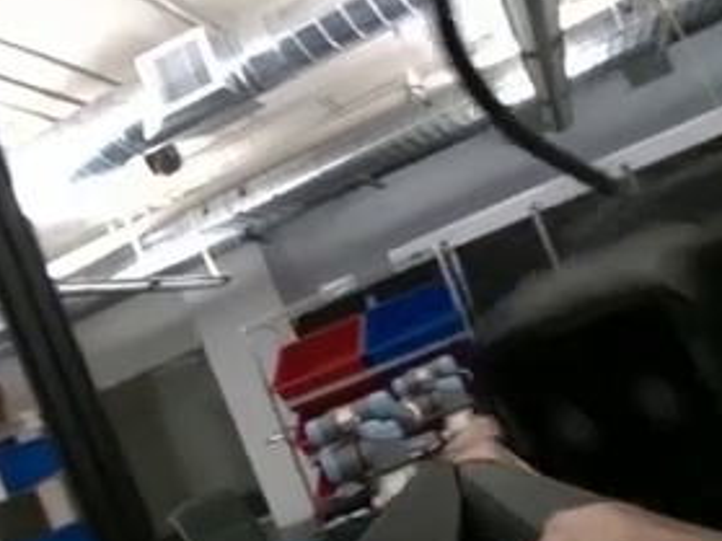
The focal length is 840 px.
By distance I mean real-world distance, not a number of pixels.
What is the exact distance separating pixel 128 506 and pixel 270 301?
15.084 feet

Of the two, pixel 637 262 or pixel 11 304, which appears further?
pixel 11 304

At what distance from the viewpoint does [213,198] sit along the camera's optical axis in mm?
4933

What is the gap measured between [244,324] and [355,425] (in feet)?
8.847

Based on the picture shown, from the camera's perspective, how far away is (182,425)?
5.030 m

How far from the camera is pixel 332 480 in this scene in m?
2.630

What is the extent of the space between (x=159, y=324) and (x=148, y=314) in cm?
9.5

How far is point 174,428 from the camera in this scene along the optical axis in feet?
16.479

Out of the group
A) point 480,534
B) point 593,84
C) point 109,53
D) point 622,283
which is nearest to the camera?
point 480,534

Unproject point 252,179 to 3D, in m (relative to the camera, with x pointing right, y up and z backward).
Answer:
(-0.629, 0.513, -4.923)

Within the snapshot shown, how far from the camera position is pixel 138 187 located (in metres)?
4.700

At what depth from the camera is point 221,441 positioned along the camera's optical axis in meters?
5.000

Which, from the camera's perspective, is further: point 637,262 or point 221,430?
point 221,430

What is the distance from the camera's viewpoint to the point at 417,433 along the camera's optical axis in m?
2.776

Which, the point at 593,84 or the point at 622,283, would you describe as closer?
the point at 622,283

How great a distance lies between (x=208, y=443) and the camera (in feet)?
16.391

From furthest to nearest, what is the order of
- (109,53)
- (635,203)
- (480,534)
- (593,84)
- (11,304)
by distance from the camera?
(593,84) > (109,53) > (11,304) > (635,203) > (480,534)

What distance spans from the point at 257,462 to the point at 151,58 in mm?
2391

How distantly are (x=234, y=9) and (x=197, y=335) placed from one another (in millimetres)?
2126

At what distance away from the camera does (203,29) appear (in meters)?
3.940

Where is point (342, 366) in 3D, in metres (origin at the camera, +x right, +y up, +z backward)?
(-0.094, -0.500, -4.298)

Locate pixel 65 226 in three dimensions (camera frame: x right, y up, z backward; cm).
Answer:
(-161.8, 23.2, -464.3)

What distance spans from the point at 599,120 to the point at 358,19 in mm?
1551
